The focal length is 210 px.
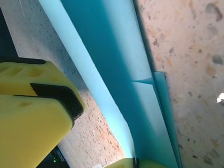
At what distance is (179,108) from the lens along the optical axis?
6.3 centimetres

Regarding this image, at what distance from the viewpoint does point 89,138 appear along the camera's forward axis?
0.187 m

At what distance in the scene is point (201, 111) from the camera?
0.182 feet

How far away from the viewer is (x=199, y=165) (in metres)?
0.063

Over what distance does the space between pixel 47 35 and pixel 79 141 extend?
0.377 feet

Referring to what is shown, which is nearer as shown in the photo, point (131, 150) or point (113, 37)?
point (113, 37)

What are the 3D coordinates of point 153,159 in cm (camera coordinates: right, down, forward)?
(1.7, 3.1, 8.4)

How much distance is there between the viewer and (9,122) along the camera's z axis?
8.0 centimetres

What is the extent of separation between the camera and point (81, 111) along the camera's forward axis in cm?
10.4

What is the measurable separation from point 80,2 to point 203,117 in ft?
0.199

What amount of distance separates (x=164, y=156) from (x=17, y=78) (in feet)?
0.260

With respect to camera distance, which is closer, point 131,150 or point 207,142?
point 207,142

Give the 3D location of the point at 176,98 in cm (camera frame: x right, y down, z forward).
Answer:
(2.0, 0.5, 6.3)

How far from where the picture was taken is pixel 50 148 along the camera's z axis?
8.9 centimetres

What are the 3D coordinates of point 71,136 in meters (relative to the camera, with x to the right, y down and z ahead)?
(-0.051, 0.066, 0.267)

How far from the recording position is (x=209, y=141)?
56mm

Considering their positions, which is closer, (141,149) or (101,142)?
(141,149)

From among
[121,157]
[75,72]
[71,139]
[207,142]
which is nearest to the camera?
[207,142]

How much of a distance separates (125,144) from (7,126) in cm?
5.3

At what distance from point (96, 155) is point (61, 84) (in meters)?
0.107

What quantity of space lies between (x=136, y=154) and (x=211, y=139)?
4.2cm

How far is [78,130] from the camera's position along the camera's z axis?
0.213 m

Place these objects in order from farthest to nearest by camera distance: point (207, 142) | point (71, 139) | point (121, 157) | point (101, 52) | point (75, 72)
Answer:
point (71, 139), point (75, 72), point (121, 157), point (101, 52), point (207, 142)
